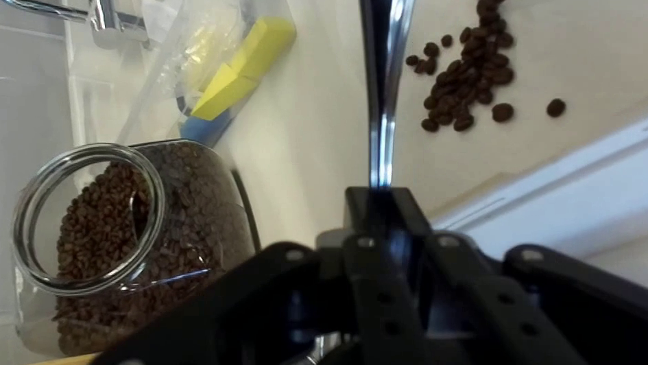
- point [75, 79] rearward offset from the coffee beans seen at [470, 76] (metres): 0.362
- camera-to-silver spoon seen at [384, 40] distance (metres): 0.148
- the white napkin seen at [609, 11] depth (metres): 0.240
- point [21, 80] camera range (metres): 0.640
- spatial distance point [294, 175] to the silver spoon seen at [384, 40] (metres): 0.287
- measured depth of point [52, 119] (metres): 0.638
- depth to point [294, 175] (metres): 0.429
